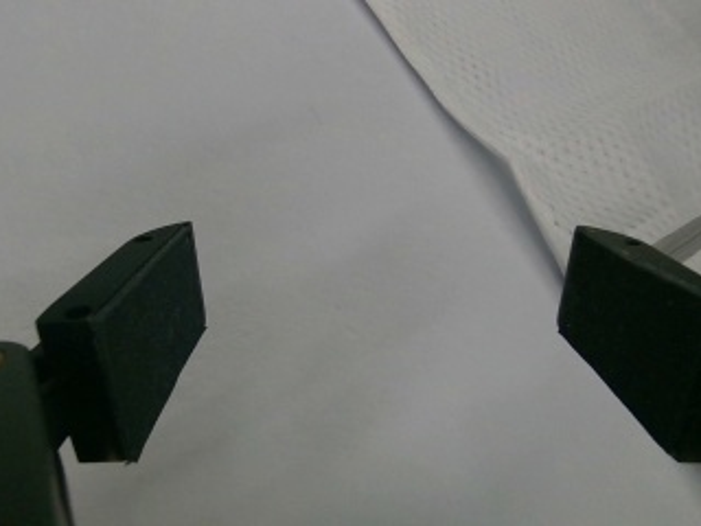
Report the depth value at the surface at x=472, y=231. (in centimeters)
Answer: 19.8 centimeters.
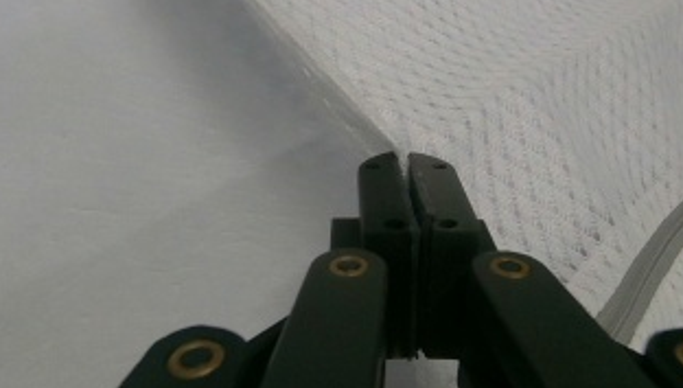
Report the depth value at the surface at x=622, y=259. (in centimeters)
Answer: 14.3 centimeters.
